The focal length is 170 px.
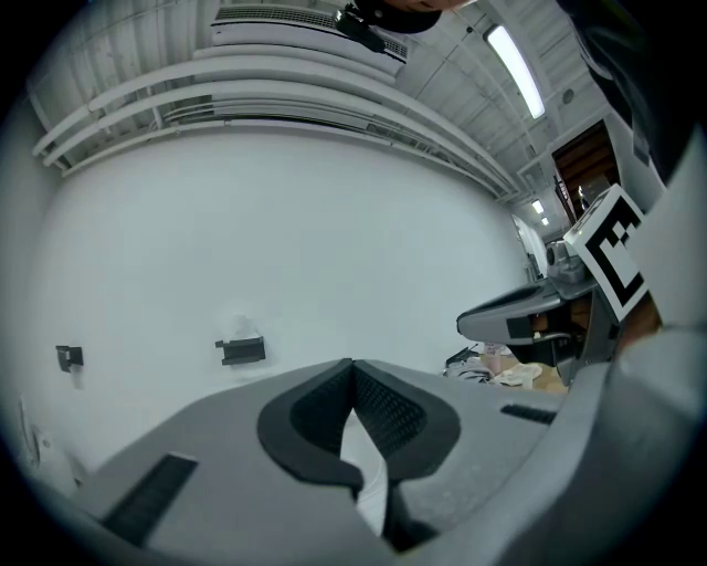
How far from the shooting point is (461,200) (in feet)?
5.39

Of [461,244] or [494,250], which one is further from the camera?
[494,250]

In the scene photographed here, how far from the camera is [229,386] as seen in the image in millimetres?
530

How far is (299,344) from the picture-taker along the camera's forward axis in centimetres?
68.6

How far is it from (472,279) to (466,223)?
0.65 meters

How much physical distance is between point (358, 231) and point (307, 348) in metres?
0.69

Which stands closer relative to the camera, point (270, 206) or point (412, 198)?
point (270, 206)

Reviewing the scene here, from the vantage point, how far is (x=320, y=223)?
34.76 inches

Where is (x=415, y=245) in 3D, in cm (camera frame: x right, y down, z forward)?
(45.1, -25.2, 111.3)

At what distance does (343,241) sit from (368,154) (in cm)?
96.3

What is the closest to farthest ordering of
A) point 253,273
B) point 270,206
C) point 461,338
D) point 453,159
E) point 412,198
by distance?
point 253,273 < point 270,206 < point 461,338 < point 412,198 < point 453,159

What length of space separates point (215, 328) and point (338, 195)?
980 mm

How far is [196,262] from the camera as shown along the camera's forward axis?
1.972 feet

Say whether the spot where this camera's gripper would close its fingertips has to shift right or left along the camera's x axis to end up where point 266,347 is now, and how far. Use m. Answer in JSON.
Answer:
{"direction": "left", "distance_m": 0.363}

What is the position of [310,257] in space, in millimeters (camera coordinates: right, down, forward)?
(-201, -123, 812)

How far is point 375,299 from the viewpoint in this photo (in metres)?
0.88

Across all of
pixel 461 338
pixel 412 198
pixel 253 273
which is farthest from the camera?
pixel 412 198

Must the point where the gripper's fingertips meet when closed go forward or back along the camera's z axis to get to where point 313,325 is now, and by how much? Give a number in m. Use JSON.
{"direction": "forward", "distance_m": 0.619}

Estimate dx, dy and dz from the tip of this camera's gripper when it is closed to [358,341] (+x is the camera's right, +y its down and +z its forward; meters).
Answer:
(0.026, 0.235, 0.675)

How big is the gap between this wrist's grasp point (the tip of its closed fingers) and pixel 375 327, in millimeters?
756

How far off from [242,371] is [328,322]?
0.43m

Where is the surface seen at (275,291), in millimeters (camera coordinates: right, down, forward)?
(-339, 42, 708)

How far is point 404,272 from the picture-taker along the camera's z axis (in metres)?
1.01

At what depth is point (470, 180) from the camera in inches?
78.32

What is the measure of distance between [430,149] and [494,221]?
144.5cm

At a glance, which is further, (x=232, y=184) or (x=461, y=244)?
(x=461, y=244)

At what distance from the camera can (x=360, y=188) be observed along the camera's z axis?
107.3 centimetres
